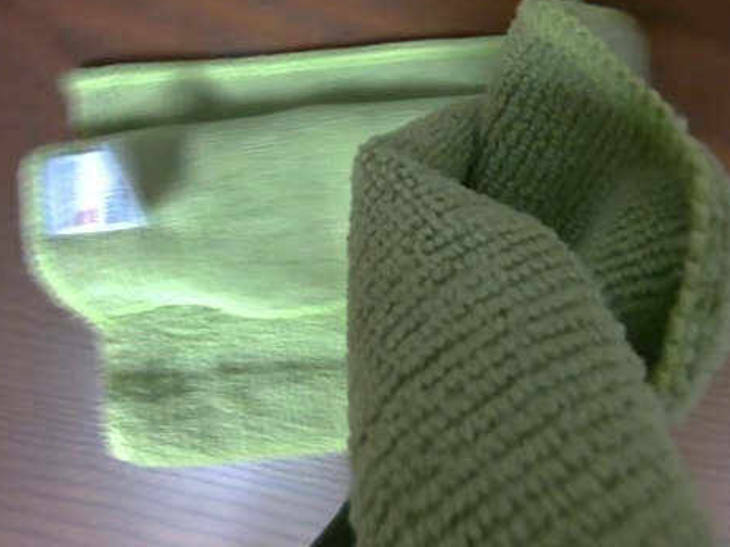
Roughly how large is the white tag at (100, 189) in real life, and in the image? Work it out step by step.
Actual size ≈ 2.5 cm
Endpoints: (46, 197), (130, 185)
Size in the image = √((130 − 46)² + (197 − 185)²) = 85 px
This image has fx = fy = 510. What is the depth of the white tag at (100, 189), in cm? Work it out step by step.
Depth = focal length × actual size ÷ size in the image = 510 × 2.5 ÷ 85 = 15.0 cm
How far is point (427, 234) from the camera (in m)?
0.08
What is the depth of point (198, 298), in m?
0.16
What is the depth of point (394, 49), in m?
0.15
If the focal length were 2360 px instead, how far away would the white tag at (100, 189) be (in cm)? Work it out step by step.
Depth = focal length × actual size ÷ size in the image = 2360 × 2.5 ÷ 85 = 69.4 cm
